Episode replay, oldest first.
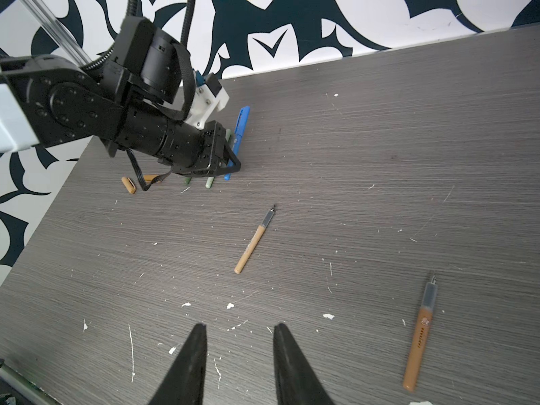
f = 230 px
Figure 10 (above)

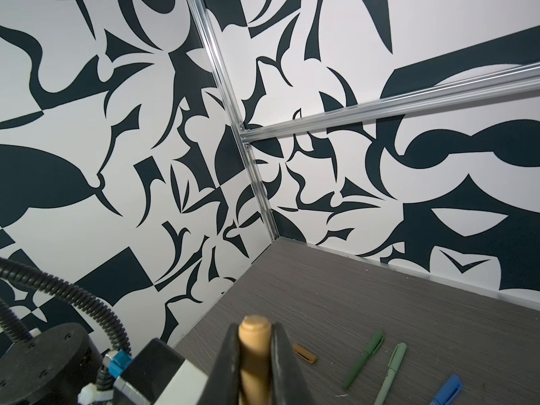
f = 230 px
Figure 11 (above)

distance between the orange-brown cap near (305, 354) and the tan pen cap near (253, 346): 511 mm
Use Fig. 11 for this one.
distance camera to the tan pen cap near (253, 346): 80 mm
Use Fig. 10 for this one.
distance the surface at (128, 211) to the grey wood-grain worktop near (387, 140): 525 mm
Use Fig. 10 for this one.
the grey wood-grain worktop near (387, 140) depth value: 406 mm
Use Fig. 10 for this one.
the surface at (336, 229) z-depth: 353 mm
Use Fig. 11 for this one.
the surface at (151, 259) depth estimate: 635 mm
